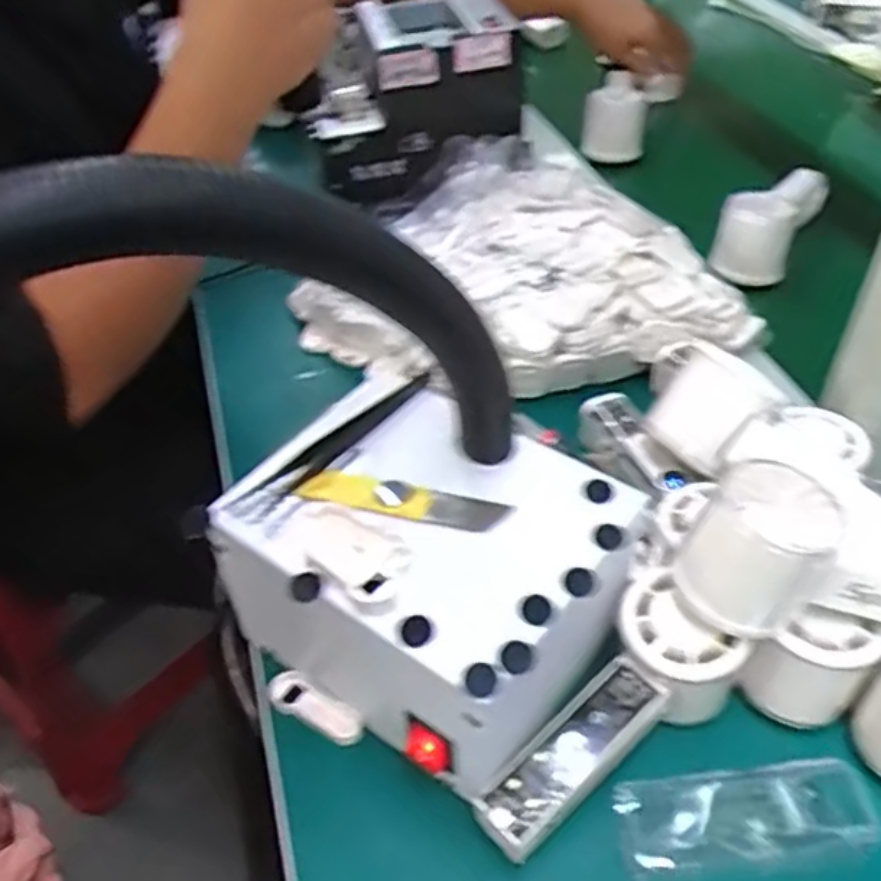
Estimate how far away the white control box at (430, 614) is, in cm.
40.3
